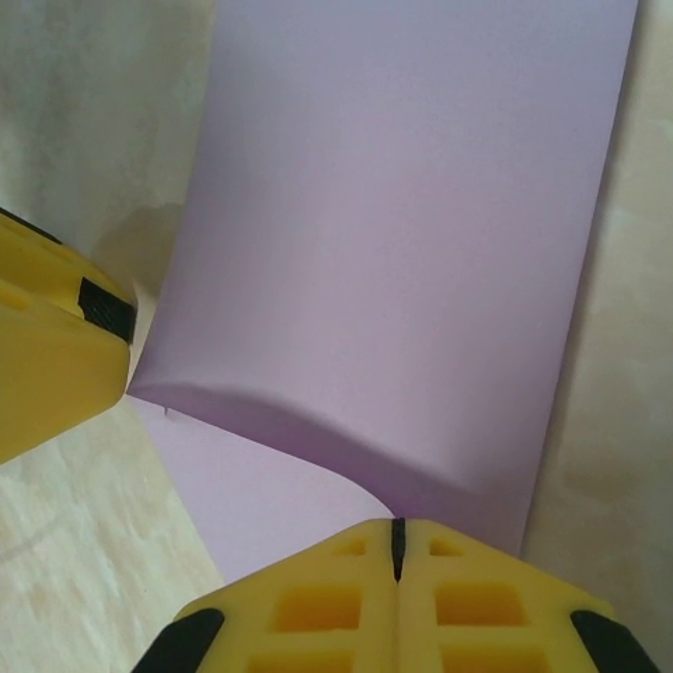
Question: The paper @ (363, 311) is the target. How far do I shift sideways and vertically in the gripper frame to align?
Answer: 0.3in to the left / 1.1in up

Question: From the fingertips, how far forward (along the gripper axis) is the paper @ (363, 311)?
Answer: 1.5in

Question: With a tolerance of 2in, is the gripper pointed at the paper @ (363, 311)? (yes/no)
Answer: Yes

